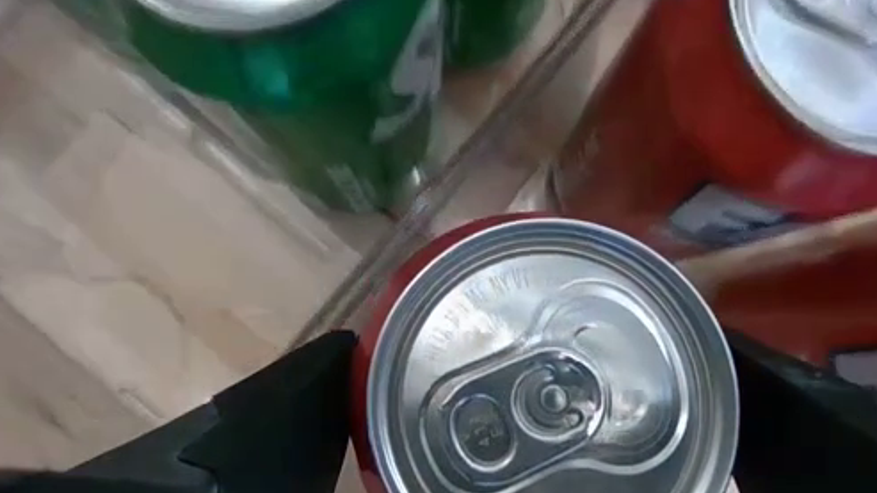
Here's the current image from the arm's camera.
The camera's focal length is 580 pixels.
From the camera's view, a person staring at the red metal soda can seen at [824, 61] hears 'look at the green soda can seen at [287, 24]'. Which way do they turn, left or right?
left

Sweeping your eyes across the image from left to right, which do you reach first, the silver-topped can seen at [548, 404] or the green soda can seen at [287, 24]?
the green soda can

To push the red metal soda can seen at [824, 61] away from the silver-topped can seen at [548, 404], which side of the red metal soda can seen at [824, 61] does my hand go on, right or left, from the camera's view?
left

